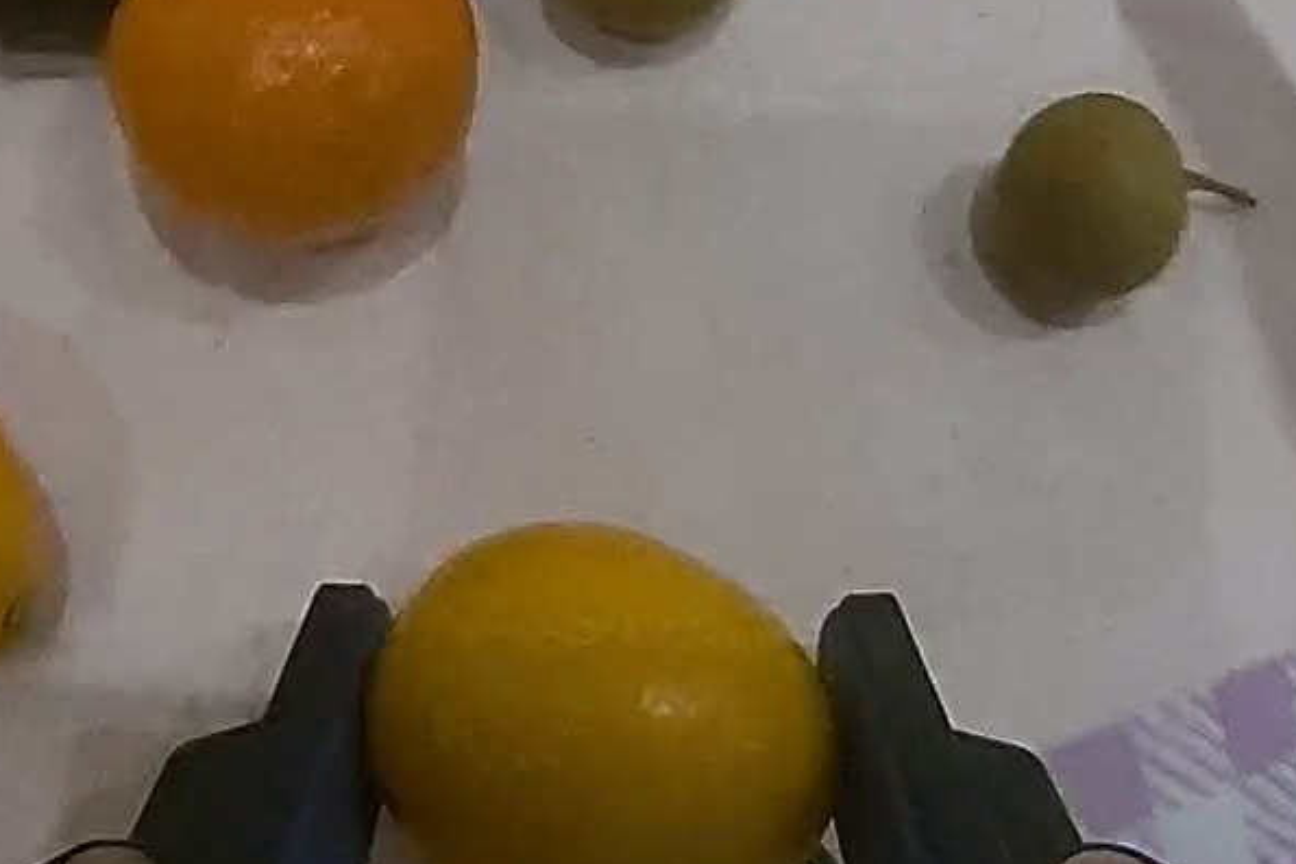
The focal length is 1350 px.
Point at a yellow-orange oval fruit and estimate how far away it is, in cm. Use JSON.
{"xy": [602, 736], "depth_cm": 9.3}
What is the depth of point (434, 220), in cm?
15.3
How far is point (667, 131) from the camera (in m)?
0.16
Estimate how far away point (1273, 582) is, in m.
0.15
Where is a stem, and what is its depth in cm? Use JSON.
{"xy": [1220, 190], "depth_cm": 17.1}
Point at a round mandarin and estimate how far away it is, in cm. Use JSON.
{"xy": [292, 79], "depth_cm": 12.7}
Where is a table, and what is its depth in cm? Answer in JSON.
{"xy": [1142, 547], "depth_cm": 15.1}
